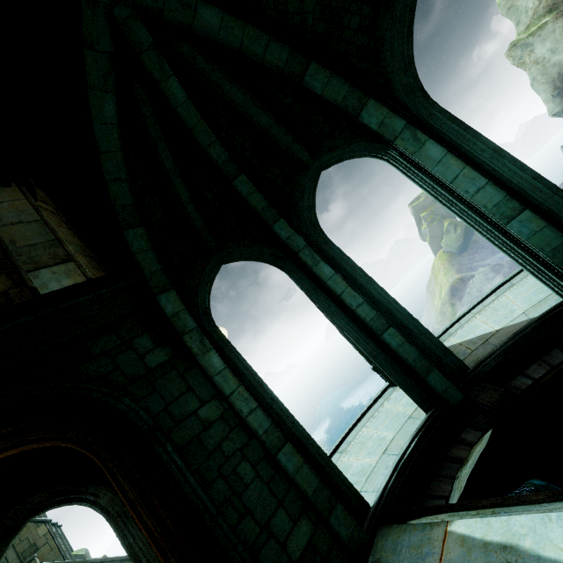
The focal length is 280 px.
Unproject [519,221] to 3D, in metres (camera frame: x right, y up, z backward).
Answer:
(4.24, 1.07, -5.02)

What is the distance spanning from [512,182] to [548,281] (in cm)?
206

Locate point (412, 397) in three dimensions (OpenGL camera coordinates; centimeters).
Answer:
(284, -251, -611)

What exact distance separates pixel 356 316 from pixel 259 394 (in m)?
2.69

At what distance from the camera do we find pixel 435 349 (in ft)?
20.2

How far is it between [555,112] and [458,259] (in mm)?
31356

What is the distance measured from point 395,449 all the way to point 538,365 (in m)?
3.29

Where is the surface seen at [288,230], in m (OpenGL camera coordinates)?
(0.18, 1.21, -6.61)

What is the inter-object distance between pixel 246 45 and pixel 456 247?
228 ft

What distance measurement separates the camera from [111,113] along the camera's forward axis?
174 inches

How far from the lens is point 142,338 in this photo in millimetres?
5000

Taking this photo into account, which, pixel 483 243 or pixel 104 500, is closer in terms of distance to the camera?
pixel 104 500

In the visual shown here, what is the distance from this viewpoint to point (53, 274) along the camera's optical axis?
4.51 meters

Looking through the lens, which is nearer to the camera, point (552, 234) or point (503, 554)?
point (503, 554)

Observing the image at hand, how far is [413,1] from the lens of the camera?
472cm

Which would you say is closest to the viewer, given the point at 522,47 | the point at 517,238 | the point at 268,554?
the point at 268,554

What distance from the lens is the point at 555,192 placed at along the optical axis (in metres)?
4.80

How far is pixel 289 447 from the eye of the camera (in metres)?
4.83

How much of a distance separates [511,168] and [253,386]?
6179mm

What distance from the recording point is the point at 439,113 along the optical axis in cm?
536

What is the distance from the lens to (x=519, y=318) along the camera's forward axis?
6.33 m

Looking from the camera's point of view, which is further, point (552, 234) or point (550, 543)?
point (552, 234)

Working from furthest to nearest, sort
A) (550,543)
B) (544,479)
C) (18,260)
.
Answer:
(544,479), (18,260), (550,543)
